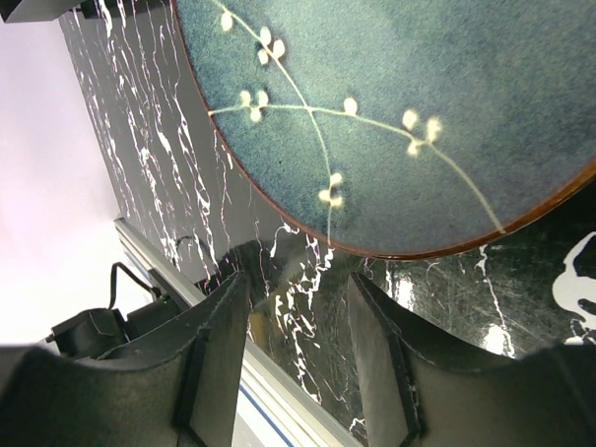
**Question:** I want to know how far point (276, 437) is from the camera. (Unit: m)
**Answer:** Roughly 0.404 m.

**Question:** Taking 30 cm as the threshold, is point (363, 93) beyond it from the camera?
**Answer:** No

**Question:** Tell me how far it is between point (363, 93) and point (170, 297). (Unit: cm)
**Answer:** Somewhere around 46.4 cm.

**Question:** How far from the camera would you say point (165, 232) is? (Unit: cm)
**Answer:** Looks like 47.9 cm.

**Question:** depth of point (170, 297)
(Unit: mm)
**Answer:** Approximately 534 mm.

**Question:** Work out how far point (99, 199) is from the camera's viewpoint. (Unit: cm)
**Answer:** Somewhere near 71.9 cm.

